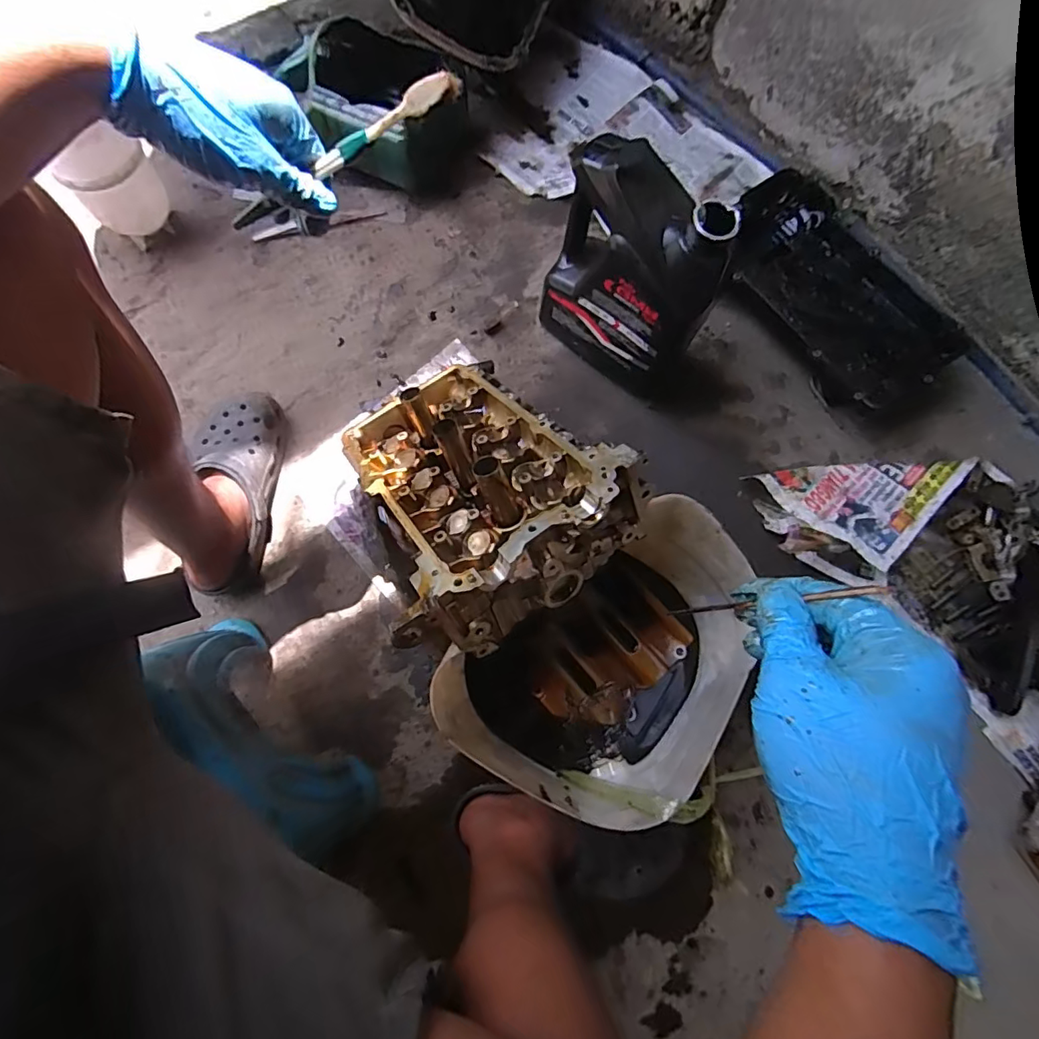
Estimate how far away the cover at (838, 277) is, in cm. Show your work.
Edge pixels: (739, 197), (925, 386)
Actual size ≈ 38.9 cm
Apparent size = √((925 − 739)² + (386 − 197)²) = 265 px
Focal length ≈ 530 px
Depth = focal length × actual size / apparent size = 530 × 38.9 / 265 = 77.8 cm
